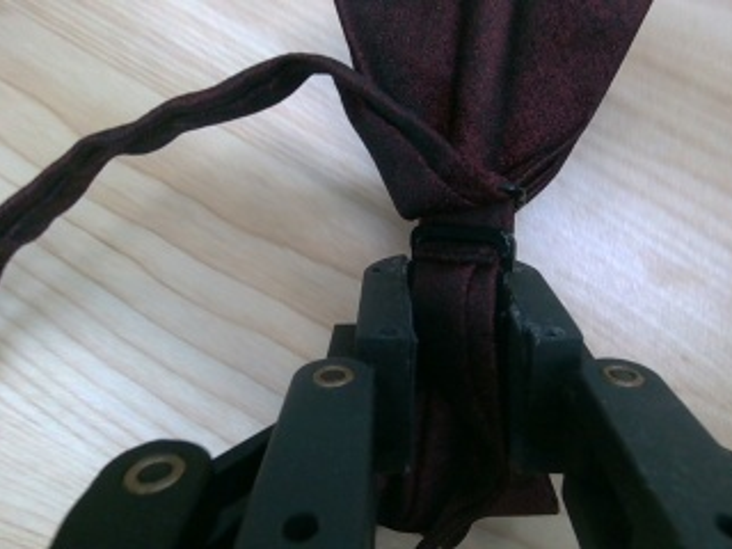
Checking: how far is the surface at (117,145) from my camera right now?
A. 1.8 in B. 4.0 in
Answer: B
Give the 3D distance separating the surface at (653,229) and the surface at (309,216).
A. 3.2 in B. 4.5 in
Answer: A
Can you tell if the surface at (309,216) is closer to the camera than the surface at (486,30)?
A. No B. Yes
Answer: A
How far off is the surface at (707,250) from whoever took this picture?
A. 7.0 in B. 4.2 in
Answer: B
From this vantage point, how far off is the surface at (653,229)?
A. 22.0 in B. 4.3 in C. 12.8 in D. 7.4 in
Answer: B
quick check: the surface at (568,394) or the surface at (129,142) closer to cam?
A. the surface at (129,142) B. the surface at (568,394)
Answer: B
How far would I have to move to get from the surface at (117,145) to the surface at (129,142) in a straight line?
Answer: 0.2 in.
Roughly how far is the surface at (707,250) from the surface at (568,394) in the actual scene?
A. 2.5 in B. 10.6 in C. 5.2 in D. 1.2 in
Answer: A
